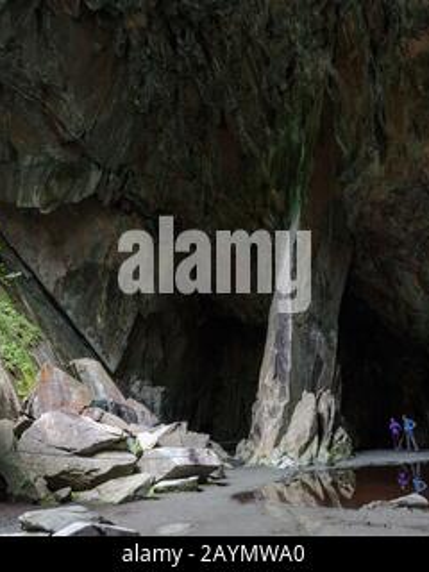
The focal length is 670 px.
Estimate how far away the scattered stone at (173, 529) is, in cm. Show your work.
Edges: (156, 529), (190, 529)
Physical span ≈ 33.6 cm
Span in pixels = 190 - 156 = 34 px
Distance = focal length · physical span / span in pixels = 670 · 33.6 / 34 = 662.1 cm
